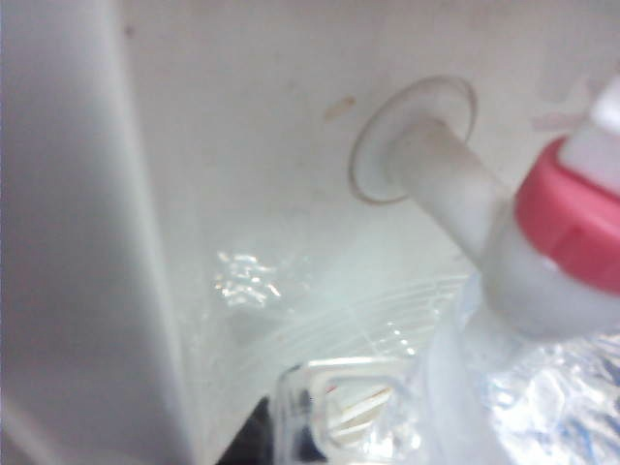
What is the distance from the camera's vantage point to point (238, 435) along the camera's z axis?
8.3cm
